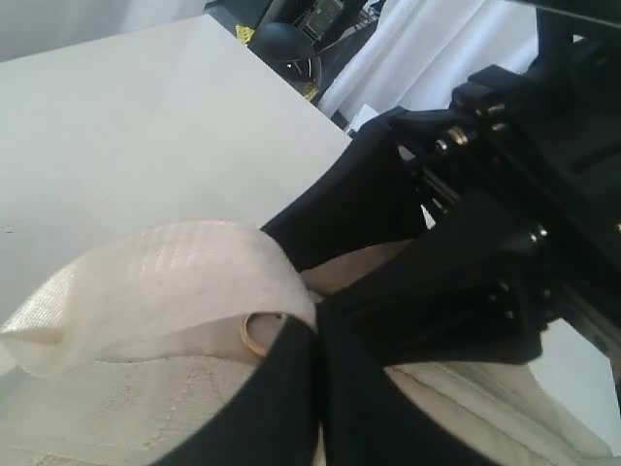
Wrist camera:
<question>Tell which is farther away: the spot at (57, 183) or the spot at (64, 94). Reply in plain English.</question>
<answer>The spot at (64, 94), by depth.</answer>
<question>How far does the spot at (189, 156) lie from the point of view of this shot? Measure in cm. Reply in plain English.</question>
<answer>Roughly 49.2 cm.</answer>
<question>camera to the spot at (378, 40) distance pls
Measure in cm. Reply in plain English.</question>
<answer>About 186.3 cm from the camera.</answer>
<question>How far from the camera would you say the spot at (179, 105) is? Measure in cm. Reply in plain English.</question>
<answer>Approximately 54.0 cm.</answer>
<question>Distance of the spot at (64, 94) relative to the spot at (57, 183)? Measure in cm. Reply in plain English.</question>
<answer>approx 11.5 cm</answer>
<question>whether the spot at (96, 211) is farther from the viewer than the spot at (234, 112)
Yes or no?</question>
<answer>no</answer>
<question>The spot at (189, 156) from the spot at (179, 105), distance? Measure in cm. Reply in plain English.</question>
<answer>They're about 8.3 cm apart.</answer>
